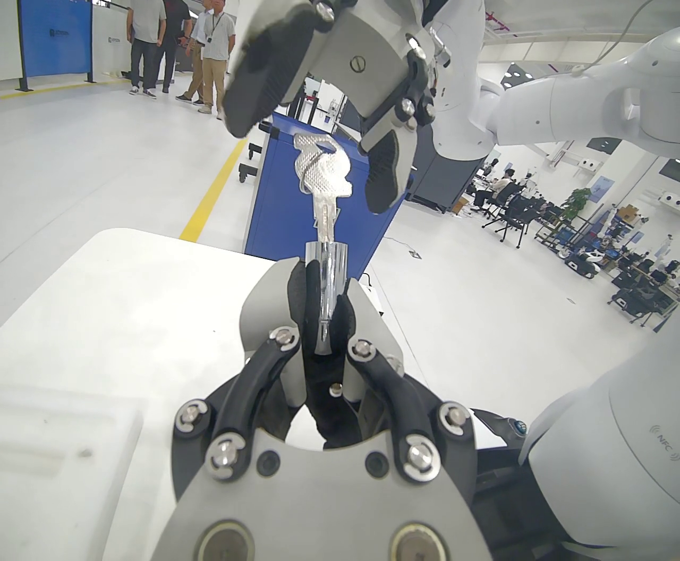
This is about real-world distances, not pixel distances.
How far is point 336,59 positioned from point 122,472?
0.381 meters

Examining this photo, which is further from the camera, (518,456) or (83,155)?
(83,155)

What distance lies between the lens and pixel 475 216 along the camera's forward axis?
516.5 cm

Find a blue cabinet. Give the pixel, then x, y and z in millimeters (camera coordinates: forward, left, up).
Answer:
[286,174], at (974, 149, 425)

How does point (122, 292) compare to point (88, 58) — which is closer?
point (122, 292)

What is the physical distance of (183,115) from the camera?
346.5 cm

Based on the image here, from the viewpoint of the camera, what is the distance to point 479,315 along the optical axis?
6.957 ft

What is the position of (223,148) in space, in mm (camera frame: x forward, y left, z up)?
(2959, 1204, 1617)

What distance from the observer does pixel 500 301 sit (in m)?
2.485

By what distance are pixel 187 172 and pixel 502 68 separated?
731.7 centimetres

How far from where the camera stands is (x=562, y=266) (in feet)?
14.277

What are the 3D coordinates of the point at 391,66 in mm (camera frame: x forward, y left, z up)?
(127, -34, 113)

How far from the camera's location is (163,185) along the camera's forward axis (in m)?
1.861

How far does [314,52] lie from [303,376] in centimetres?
16.0

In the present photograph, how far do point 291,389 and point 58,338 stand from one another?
15.92 inches

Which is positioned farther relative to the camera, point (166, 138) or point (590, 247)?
point (590, 247)

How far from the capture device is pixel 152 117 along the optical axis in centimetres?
298.8

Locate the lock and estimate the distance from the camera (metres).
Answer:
[324, 276], 0.111 metres

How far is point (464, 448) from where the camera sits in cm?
6.2
